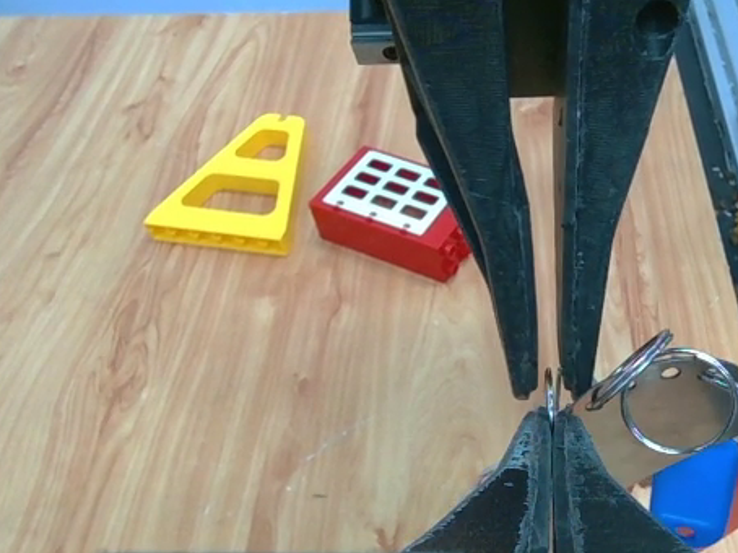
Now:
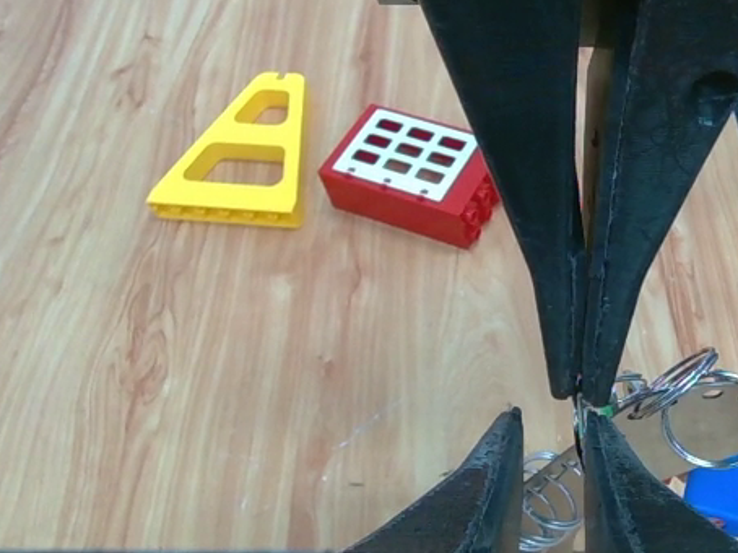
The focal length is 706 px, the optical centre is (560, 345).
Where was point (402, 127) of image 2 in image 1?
[391, 167]
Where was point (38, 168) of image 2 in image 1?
[43, 189]
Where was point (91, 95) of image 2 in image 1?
[102, 126]
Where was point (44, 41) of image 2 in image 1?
[64, 76]
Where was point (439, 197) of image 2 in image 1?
[421, 232]
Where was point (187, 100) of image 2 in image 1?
[192, 135]
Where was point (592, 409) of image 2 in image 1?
moved
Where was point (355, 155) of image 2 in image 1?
[344, 190]
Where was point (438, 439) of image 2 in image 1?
[402, 457]
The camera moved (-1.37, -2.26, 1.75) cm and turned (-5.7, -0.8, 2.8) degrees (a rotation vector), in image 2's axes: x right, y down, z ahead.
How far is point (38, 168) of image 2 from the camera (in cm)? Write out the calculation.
Same point in image 1: (43, 189)
Lens distortion: too large to triangulate
Depth by eye: about 47.1 cm
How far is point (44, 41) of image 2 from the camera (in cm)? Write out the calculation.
Same point in image 1: (64, 76)
Lens distortion: too large to triangulate
Depth by eye: about 54.1 cm
